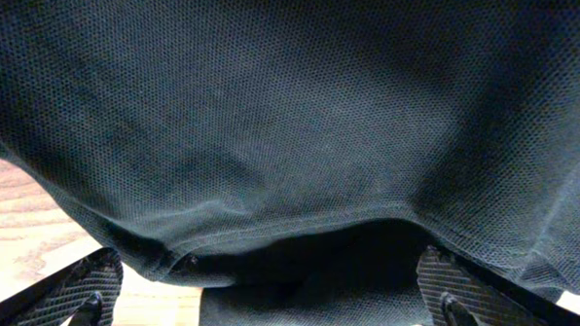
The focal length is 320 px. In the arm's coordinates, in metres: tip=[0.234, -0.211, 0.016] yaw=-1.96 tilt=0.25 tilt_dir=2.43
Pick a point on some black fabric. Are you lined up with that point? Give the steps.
Black fabric: pixel (247, 118)
Where the gripper would land: (274, 199)
Error right in the picture: about -0.009 m
Error up in the picture: about 0.034 m
Picture right, in the arm's axes = (cos(yaw), sin(yaw)) = (cos(-1.96), sin(-1.96)) = (-0.379, -0.925)
Picture up, in the arm's axes = (-sin(yaw), cos(yaw)) = (0.925, -0.379)
Move = error right * picture right + error up * picture up = -0.009 * (-0.379, -0.925) + 0.034 * (0.925, -0.379) = (0.035, -0.005) m
New position = tip + move = (0.234, -0.211) + (0.035, -0.005) = (0.269, -0.216) m
Length of the move = sqrt(0.035^2 + (-0.005)^2) = 0.035 m
Lined up (within 0.02 m)? 0.035 >= 0.02, so no
